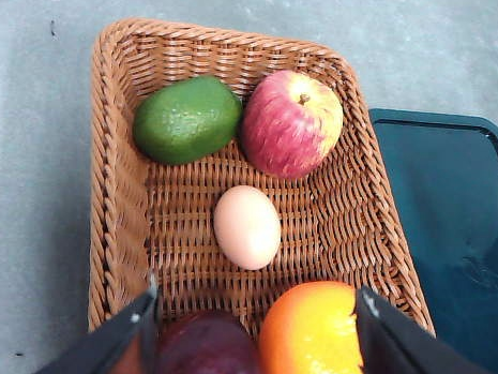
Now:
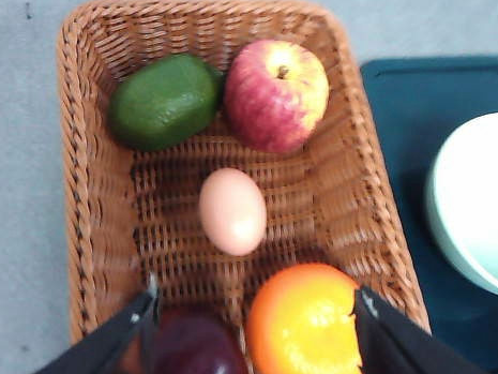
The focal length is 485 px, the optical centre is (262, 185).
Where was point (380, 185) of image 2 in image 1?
[389, 211]
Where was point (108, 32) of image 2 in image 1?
[139, 50]
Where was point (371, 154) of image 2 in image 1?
[380, 182]
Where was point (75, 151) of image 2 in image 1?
[105, 149]
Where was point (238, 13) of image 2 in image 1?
[260, 47]
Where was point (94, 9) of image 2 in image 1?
[130, 25]
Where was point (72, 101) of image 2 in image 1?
[105, 103]
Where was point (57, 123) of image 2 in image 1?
[75, 131]
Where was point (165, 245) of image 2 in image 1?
[176, 258]
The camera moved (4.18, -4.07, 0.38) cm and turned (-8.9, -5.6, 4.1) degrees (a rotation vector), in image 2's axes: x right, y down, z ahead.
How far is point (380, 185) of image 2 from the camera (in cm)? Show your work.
Match in image 1: (389, 211)
Lens distortion: small
Without the rotation = (389, 211) rotated by (8.9, 5.6, -4.1) degrees = (441, 124)
Shift in x = 441 - 380 = 61 px
Pixels from centre = 441 - 262 = 179 px
Depth = (focal length · move right - pixels from centre · move ahead) / shift = (485 · 4.18 - 179 · 0.38) / 61 = (2027.3 - 68.02) / 61 = 1959.28 / 61 = 32.1 cm
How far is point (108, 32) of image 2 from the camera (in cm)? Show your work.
Match in image 1: (139, 50)
Lens distortion: small
Without the rotation = (139, 50) rotated by (8.9, 5.6, -4.1) degrees = (171, -24)
Shift in x = 171 - 108 = 63 px
Pixels from centre = 171 - 262 = -91 px
Depth = (focal length · move right - pixels from centre · move ahead) / shift = (485 · 4.18 - (-91) · 0.38) / 63 = (2027.3 - (-34.58)) / 63 = 2061.88 / 63 = 32.7 cm
